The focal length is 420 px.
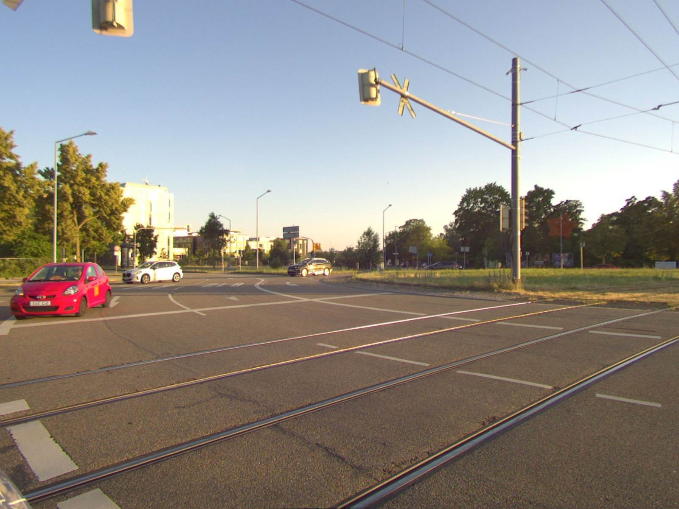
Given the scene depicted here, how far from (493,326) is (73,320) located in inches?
390

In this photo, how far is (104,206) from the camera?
33056 mm

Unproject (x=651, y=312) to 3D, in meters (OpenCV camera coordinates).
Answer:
(7.89, 1.43, 11.13)

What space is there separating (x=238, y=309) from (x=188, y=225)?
1636 inches

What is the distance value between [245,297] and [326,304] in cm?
424

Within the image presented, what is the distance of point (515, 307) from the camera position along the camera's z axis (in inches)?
474

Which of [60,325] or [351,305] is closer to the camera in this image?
[60,325]

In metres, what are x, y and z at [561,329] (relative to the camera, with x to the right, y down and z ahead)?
(4.38, 1.44, 8.60)

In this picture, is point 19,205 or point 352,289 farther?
point 19,205

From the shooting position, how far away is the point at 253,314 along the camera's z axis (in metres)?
11.0

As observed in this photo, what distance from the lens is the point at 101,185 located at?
32491mm

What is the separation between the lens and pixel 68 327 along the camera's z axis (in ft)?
30.1

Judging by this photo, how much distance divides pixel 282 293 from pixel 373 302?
5280 millimetres

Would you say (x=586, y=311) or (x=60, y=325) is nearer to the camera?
(x=60, y=325)

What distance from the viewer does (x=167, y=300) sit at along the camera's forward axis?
50.5 feet

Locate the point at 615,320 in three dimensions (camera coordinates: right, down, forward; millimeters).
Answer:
(6125, 1413, 9722)

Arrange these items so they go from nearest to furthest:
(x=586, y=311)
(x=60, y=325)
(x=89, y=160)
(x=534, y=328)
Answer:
1. (x=534, y=328)
2. (x=60, y=325)
3. (x=586, y=311)
4. (x=89, y=160)

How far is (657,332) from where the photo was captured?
8.10m

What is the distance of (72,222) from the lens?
1237 inches

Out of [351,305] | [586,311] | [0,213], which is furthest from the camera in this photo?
[0,213]

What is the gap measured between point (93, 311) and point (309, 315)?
6.70 meters

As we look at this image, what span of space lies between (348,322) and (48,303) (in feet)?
26.0

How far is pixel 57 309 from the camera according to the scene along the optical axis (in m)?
10.8
